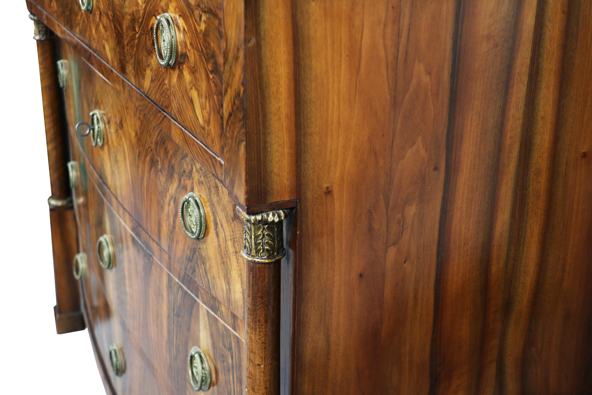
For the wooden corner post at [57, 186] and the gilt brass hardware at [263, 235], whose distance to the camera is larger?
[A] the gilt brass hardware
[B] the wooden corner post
B

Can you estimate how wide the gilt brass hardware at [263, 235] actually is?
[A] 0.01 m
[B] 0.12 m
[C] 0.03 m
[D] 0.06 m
D

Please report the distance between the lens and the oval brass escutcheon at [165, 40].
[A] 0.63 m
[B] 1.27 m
B

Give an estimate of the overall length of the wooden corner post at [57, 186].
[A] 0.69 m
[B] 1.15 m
A

